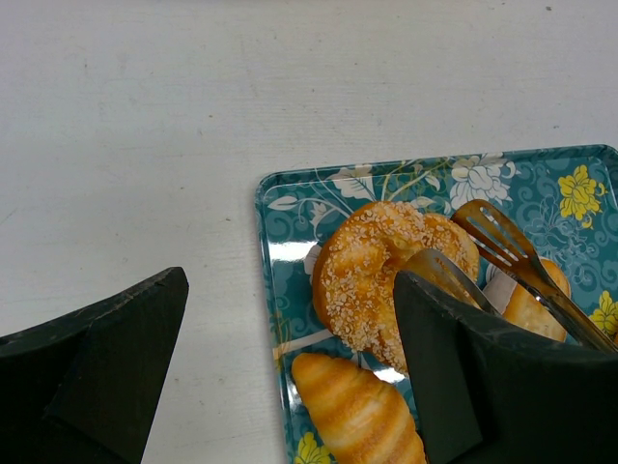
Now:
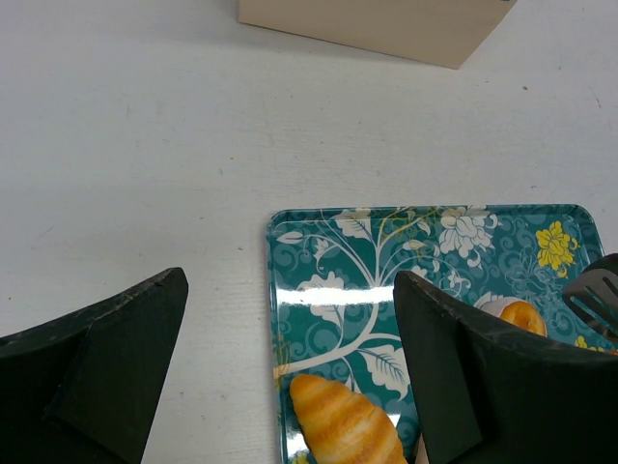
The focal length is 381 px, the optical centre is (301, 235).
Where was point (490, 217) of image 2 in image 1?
[506, 165]
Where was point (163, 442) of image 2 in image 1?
[162, 431]
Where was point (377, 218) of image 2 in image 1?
[379, 175]
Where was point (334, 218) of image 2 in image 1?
[331, 178]
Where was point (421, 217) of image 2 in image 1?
[429, 170]
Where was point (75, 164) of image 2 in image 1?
[32, 136]
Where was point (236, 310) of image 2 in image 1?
[228, 288]
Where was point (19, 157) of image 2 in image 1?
out of view
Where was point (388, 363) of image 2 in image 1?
hidden
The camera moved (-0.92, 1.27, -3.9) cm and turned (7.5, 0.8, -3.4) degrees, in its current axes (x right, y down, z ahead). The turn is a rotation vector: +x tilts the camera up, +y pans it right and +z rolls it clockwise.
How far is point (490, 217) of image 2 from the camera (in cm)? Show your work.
Same point in image 1: (506, 165)
Lens distortion: small
Corrected for the turn = (506, 165) rotated by (-7.5, -0.8, 3.4) degrees = (499, 228)
Parallax in y = 228 - 217 = 11 px
Pixels from centre = 228 - 235 = -7 px
Depth = (focal length × move down - pixels from centre × move ahead) / parallax = (381 × 1.27 - (-7) × (-3.9)) / 11 = (483.87 - 27.3) / 11 = 456.57 / 11 = 41.5 cm
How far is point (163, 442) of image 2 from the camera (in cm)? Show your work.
Same point in image 1: (162, 431)
Lens distortion: small
Corrected for the turn = (162, 431) rotated by (-7.5, -0.8, 3.4) degrees = (130, 491)
Parallax in y = 491 - 442 = 49 px
Pixels from centre = 491 - 235 = 256 px
Depth = (focal length × move down - pixels from centre × move ahead) / parallax = (381 × 1.27 - 256 × (-3.9)) / 49 = (483.87 - (-998.4)) / 49 = 1482.27 / 49 = 30.3 cm
